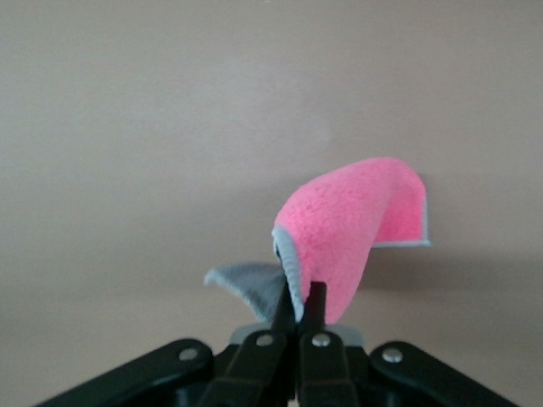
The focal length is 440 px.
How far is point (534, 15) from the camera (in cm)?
42.3
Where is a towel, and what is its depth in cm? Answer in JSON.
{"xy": [366, 204], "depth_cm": 19.9}
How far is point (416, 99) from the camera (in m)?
0.422
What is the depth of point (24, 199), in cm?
43.1
